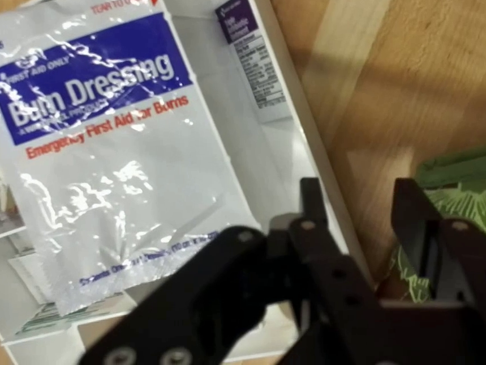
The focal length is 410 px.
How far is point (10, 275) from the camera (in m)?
0.271
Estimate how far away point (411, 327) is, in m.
0.086
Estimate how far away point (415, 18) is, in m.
0.195
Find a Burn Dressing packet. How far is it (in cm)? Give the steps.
Position in the image: (116, 165)
Opposite edges: (4, 173), (200, 93)
Apparent span = sqrt((200 - 4)^2 + (173 - 93)^2) = 212 px
Actual span ≈ 9.9 cm
Distance from the camera = focal length * actual span / apparent span = 410 * 9.9 / 212 = 19.1 cm
